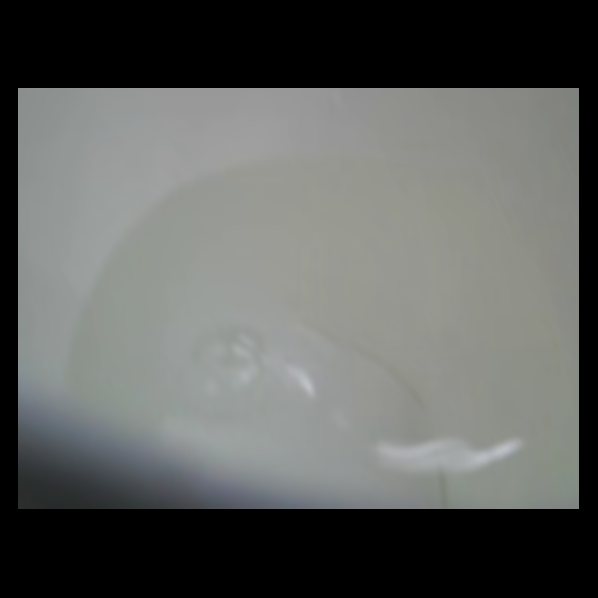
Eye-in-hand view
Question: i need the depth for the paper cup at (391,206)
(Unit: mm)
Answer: Along the camera's viewing axis, the paper cup at (391,206) is 289mm out.

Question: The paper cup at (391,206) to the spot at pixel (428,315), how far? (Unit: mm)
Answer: The spot at pixel (428,315) lies at a distance from the paper cup at (391,206) of about 66mm.

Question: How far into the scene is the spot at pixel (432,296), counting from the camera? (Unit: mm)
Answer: The spot at pixel (432,296) sits 271mm from the camera.

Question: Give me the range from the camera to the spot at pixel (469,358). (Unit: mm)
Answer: Looking through the camera, the spot at pixel (469,358) is about 264mm away.

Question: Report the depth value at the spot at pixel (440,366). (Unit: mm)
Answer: The z-distance from the camera to the spot at pixel (440,366) is 264mm.

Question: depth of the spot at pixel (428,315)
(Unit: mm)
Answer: Relative to the camera, the spot at pixel (428,315) sits at a depth of 269mm.

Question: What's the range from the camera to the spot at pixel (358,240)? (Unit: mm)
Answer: In camera coordinates, the spot at pixel (358,240) has a depth of 282mm.

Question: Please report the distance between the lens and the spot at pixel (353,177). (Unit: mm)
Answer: The spot at pixel (353,177) has a depth from the camera of 298mm.

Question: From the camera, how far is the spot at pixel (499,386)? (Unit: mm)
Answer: From where the picture was taken, the spot at pixel (499,386) is about 260mm away.

